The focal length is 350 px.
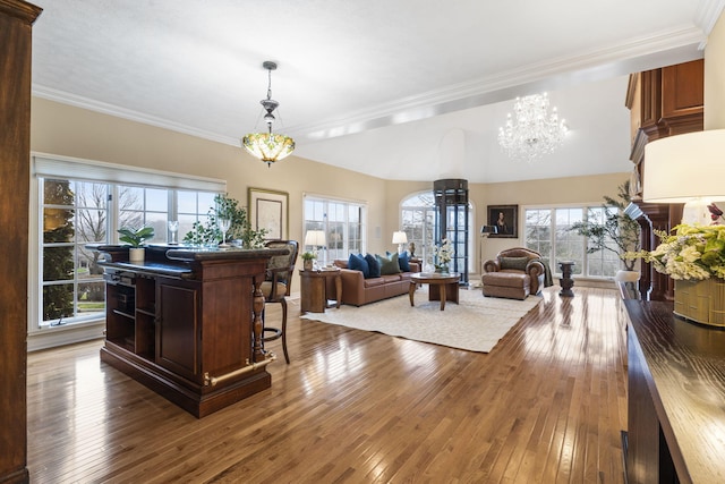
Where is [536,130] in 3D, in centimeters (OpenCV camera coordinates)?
(317, -203, 630)

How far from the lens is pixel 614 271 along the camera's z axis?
841cm

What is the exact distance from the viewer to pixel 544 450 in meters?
2.04

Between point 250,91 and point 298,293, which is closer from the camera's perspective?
point 250,91

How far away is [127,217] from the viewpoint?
14.8 feet

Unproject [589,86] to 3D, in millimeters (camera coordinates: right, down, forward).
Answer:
(4296, -2935, 6531)

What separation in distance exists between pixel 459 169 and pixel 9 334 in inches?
328

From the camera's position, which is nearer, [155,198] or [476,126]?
[155,198]

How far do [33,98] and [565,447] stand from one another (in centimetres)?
577

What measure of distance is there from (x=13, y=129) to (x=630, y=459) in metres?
3.01

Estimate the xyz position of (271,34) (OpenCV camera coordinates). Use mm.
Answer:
(-746, -1696, 2824)

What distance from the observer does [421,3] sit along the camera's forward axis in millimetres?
2436

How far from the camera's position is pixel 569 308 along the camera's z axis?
19.5 feet

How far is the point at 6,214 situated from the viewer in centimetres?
123

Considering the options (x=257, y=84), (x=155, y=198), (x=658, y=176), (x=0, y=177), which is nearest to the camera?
(x=0, y=177)

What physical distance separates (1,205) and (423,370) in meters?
3.02

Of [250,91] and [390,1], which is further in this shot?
[250,91]

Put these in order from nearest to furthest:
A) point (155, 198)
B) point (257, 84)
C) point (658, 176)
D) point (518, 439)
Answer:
point (658, 176), point (518, 439), point (257, 84), point (155, 198)

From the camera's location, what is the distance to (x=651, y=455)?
1.30 meters

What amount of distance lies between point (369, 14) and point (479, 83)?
1.62 meters

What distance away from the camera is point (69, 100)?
13.1 ft

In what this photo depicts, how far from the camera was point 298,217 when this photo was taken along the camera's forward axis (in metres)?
6.95

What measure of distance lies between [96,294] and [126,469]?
3257 millimetres
